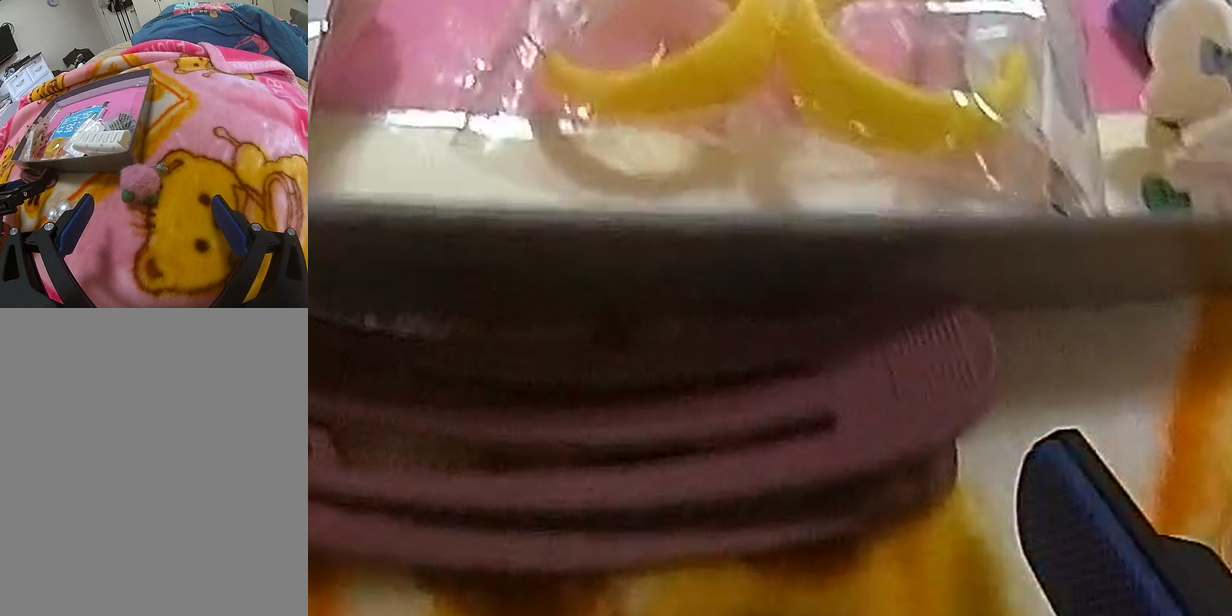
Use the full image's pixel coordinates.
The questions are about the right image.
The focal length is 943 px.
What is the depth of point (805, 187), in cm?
12.9
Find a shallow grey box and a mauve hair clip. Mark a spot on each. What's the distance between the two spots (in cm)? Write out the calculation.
Shallow grey box: pixel (481, 255), depth: about 10.1 cm
Mauve hair clip: pixel (557, 439), depth: about 11.1 cm
Difference across the image: about 2.4 cm
Depth difference = 11.1 - 10.1 = 1.0 cm
Distance = sqrt(difference across the image^2 + depth difference^2) = sqrt(2.4^2 + 1.0^2) = 2.6 cm
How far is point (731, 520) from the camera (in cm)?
11.4
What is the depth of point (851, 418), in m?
0.112
